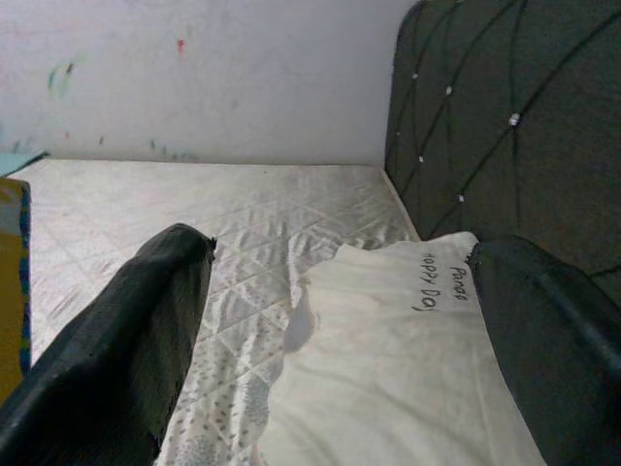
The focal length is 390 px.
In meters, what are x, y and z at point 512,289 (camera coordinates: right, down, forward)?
(0.043, 0.013, 0.084)

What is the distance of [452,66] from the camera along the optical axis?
2.627 feet

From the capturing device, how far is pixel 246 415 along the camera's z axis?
1.811 feet

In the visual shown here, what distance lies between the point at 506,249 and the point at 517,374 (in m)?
0.027

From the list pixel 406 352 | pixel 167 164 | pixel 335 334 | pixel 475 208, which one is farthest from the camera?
pixel 167 164

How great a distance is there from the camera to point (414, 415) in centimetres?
35.8

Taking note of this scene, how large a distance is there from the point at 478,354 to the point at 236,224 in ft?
2.398

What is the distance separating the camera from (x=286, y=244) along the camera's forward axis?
955mm

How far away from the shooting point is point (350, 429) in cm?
36.1

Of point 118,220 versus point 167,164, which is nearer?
point 118,220

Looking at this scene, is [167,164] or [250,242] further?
[167,164]

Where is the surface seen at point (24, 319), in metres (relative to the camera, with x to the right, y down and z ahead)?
(-0.188, 0.059, 0.260)

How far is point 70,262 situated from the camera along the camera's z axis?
0.861m

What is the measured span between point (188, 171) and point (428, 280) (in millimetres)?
1049

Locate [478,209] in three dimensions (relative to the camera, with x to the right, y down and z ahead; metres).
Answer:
(0.292, -0.036, 0.685)

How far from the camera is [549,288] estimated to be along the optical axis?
0.073 meters

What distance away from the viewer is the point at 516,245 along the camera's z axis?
91mm

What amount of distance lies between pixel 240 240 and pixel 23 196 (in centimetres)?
69.3

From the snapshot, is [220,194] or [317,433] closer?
[317,433]

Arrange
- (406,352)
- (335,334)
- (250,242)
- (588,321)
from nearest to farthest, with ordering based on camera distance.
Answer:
(588,321), (406,352), (335,334), (250,242)

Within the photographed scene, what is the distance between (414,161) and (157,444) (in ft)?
3.417

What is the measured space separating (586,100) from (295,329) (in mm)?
447

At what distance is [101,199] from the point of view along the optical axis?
3.797ft
